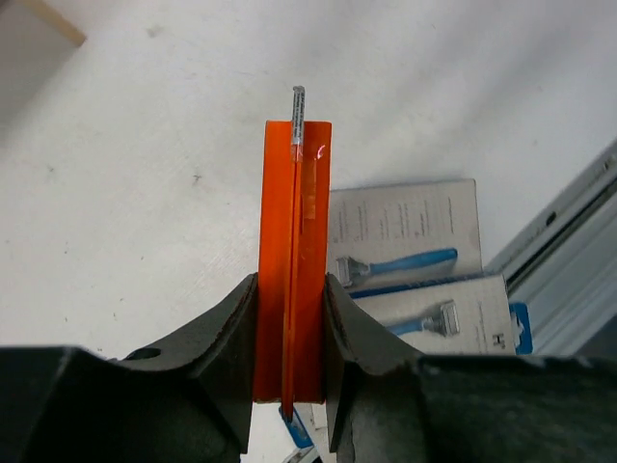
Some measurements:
- How far away from the viewer does the surface at (539,296) sit?
- Maybe 15.8 inches.
- How far apart, point to point, are the surface at (403,225) and the surface at (29,235)?
- My estimate is 16.3 inches.
- What's the z-distance of the surface at (306,358) from the camera?
- 4.9 inches or so.
